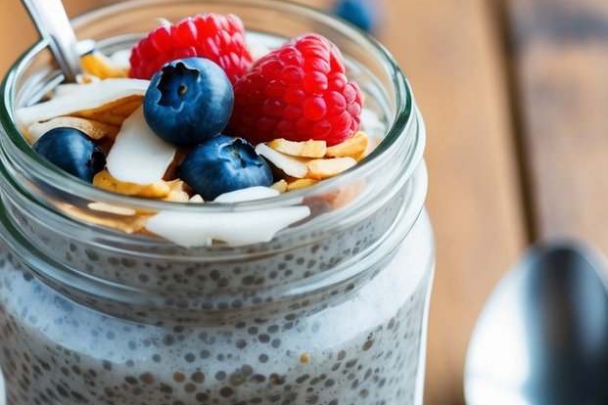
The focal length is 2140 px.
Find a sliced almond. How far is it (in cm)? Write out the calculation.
Pixel: (82, 100)
Opposite edges: (16, 116), (148, 83)
Apparent size = √((148 - 16)² + (116 - 83)²) = 136 px
Real size ≈ 2.5 cm
Distance from the camera = focal length · real size / apparent size = 2140 · 2.5 / 136 = 39.3 cm
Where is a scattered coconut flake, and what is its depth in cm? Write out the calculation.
Pixel: (222, 226)
Opposite edges: (149, 230), (308, 213)
Apparent size = √((308 - 149)² + (230 - 213)²) = 160 px
Real size ≈ 2.7 cm
Distance from the camera = focal length · real size / apparent size = 2140 · 2.7 / 160 = 36.1 cm
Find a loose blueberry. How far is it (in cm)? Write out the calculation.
Pixel: (223, 167)
Opposite edges: (180, 168), (269, 166)
Apparent size = √((269 - 180)² + (168 - 166)²) = 89 px
Real size ≈ 1.5 cm
Distance from the camera = focal length · real size / apparent size = 2140 · 1.5 / 89 = 36.1 cm
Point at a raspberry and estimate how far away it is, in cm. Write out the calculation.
Pixel: (298, 95)
Opposite edges: (233, 107), (355, 85)
Apparent size = √((355 - 233)² + (107 - 85)²) = 124 px
Real size ≈ 2.2 cm
Distance from the camera = focal length · real size / apparent size = 2140 · 2.2 / 124 = 38.0 cm
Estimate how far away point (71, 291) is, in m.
0.375
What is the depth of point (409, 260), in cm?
39.5
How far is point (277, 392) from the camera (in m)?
0.373
